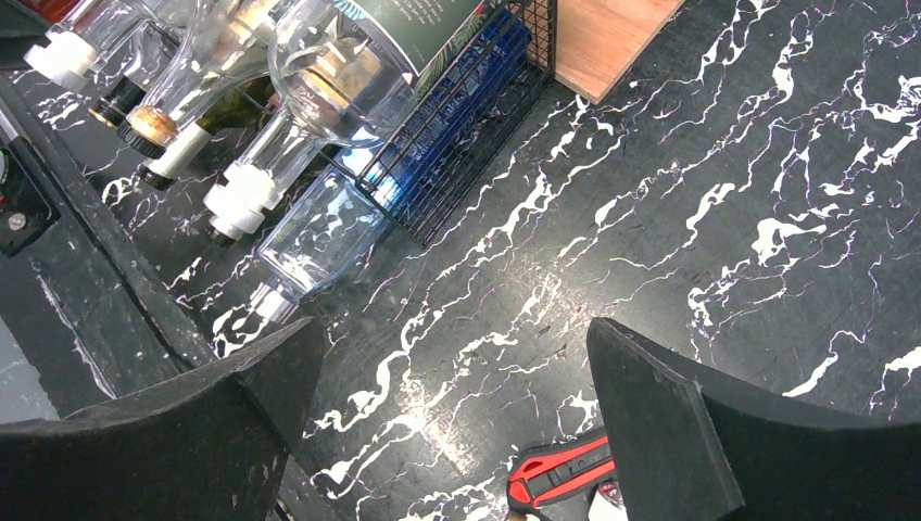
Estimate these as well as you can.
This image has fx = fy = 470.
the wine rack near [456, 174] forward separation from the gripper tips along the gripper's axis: 25.7 cm.
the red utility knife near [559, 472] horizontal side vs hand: Right.
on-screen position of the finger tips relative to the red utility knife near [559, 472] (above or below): Above.
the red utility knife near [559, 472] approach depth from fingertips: 2.4 cm.
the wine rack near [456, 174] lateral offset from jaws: Right by 0.1 cm.
